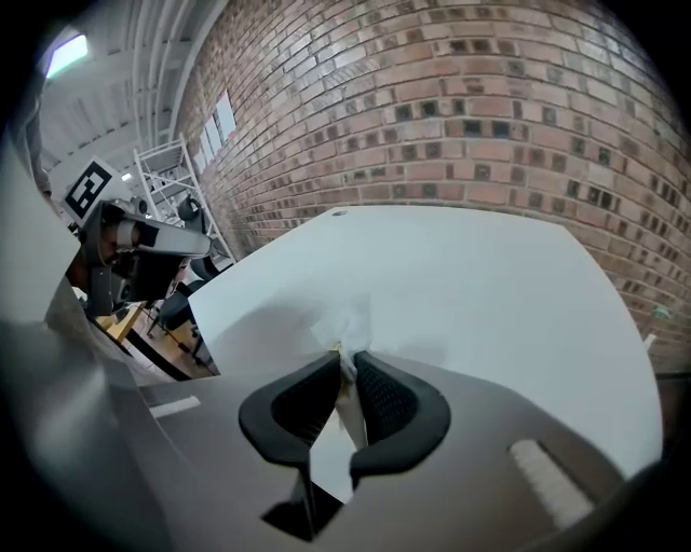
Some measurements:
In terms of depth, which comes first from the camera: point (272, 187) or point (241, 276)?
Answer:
Point (241, 276).
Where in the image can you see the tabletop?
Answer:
(487, 281)
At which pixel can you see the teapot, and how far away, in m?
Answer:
No teapot in view.
